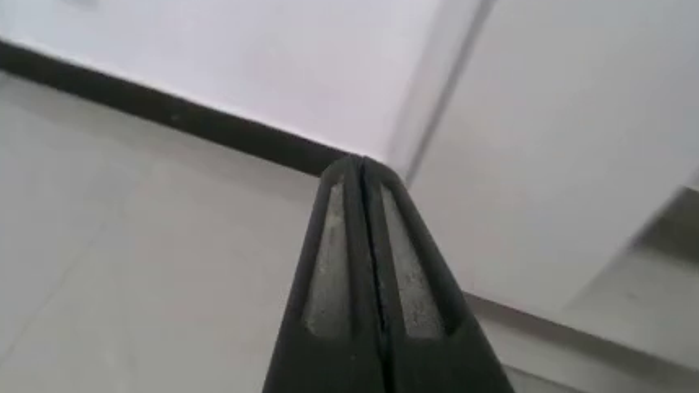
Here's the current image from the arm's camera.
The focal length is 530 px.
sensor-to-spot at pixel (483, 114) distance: 0.573 m
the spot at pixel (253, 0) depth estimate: 0.853 m
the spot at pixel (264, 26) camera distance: 0.878 m
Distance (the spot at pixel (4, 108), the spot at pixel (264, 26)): 0.534 m
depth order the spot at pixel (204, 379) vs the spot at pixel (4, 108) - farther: The spot at pixel (4, 108)
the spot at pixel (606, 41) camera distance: 0.505 m
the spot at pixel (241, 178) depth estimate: 0.994 m
